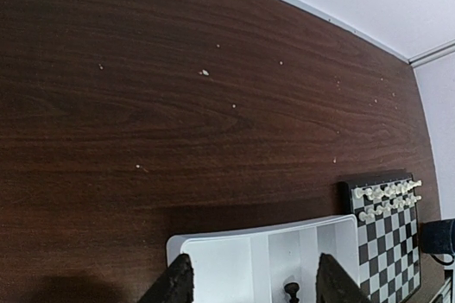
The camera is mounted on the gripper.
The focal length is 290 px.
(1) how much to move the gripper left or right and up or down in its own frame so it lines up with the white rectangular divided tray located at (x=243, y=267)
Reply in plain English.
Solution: To line the gripper up with the white rectangular divided tray located at (x=243, y=267) in its own frame, it should move 13 mm to the left and 197 mm down.
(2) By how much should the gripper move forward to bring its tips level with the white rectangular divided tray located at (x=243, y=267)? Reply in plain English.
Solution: The approach depth from the fingertips to the white rectangular divided tray located at (x=243, y=267) is about 145 mm.
